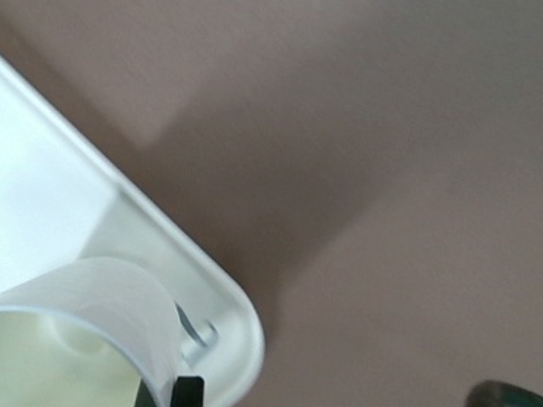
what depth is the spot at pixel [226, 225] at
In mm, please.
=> 228
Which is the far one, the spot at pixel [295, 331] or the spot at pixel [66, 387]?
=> spot at pixel [295, 331]
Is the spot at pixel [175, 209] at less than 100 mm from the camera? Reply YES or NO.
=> NO
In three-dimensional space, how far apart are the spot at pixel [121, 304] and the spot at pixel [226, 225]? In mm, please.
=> 73
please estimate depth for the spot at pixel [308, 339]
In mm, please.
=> 242
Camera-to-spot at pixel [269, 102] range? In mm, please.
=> 216
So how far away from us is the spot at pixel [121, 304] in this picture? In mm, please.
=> 162
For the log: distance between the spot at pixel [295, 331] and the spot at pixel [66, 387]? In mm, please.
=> 96
